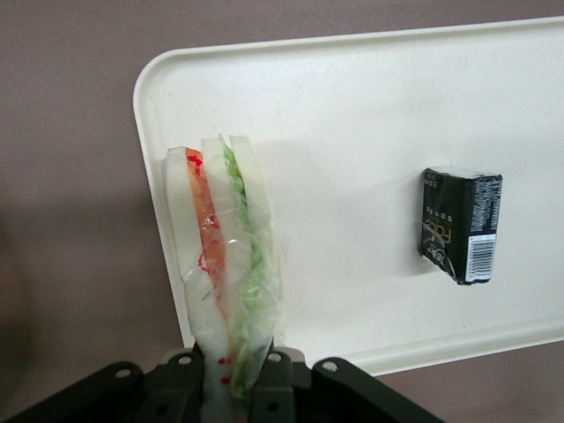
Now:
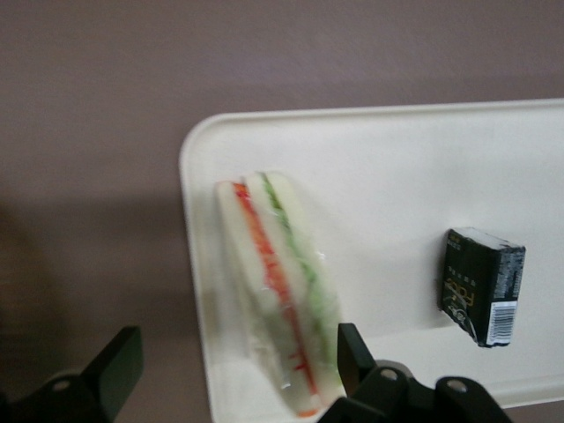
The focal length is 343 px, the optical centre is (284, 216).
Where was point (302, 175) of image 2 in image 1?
[265, 116]
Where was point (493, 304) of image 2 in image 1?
[470, 238]
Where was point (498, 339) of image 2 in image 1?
[477, 276]
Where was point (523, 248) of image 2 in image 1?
[499, 177]
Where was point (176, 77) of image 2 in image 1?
[121, 12]
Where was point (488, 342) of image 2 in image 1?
[467, 279]
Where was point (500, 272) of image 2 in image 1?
[476, 203]
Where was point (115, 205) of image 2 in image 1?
[69, 158]
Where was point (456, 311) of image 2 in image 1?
[435, 252]
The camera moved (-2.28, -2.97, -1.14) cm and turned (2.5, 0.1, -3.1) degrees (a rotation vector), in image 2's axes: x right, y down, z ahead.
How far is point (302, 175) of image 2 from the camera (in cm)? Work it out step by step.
In image 1: (265, 116)
Lens distortion: small
Without the rotation = (265, 116) rotated by (-2.5, -0.1, 3.1) degrees = (270, 131)
Parallax in y = 131 - 175 = -44 px
Pixels from centre = 131 - 216 = -85 px
Depth = (focal length * move down - pixels from centre * move ahead) / parallax = (343 * (-2.97) - (-85) * (-1.14)) / (-44) = (-1018.71 - 96.9) / (-44) = -1115.61 / (-44) = 25.4 cm
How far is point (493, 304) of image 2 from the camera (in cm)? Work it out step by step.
In image 1: (470, 238)
Lens distortion: small
Without the rotation = (470, 238) rotated by (-2.5, -0.1, 3.1) degrees = (468, 263)
Parallax in y = 263 - 304 = -41 px
Pixels from centre = 263 - 216 = 47 px
Depth = (focal length * move down - pixels from centre * move ahead) / parallax = (343 * (-2.97) - 47 * (-1.14)) / (-41) = (-1018.71 - (-53.58)) / (-41) = -965.13 / (-41) = 23.5 cm
